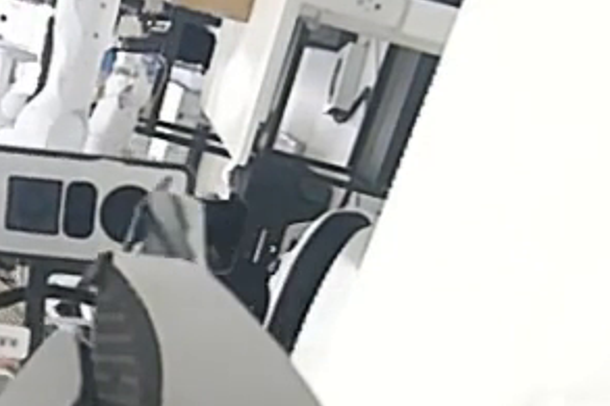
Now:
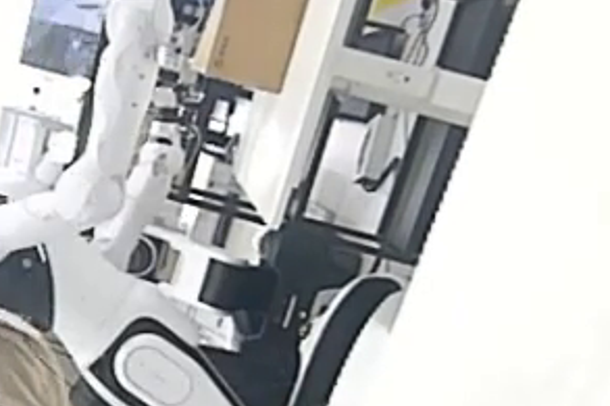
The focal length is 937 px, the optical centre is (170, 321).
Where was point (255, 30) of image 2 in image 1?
out of view
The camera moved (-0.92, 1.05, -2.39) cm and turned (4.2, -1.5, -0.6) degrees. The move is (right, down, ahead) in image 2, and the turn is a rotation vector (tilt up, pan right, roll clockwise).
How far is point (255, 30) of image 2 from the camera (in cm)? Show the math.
Same point in image 1: out of view, so can't triangulate
Estimated depth ≈ 178.0 cm
